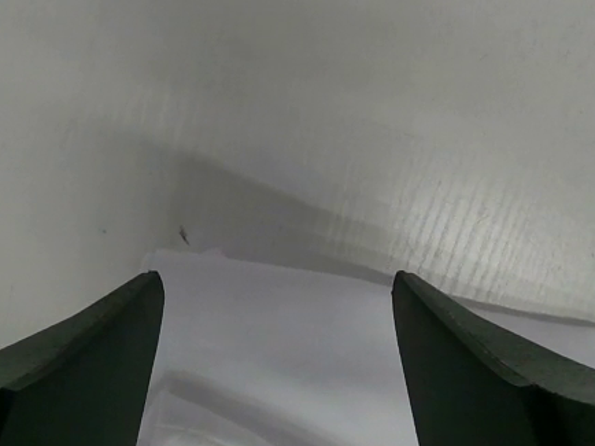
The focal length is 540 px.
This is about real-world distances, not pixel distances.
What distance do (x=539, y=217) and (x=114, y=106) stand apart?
0.17 metres

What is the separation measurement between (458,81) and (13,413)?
7.08 inches

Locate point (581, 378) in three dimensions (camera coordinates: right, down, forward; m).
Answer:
(0.041, 0.022, 0.079)

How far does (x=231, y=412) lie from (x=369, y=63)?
14.7 centimetres

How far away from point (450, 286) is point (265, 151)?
0.289 ft

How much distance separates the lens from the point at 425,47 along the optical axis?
0.20 m

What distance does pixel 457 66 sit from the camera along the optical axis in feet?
0.65

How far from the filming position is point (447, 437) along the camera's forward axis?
4.13 inches

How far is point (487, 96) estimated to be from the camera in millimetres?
200

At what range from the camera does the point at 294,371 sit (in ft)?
0.70

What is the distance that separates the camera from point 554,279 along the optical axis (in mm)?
208

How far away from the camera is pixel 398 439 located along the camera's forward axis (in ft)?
0.71

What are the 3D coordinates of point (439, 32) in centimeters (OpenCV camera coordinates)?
(5.2, -7.0, 19.7)

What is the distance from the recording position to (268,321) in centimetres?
21.3

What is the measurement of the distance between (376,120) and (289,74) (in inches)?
1.43

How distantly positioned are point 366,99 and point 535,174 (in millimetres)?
69

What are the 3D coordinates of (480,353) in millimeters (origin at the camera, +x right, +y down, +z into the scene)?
(30, 22, 90)

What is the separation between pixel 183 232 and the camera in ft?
0.69
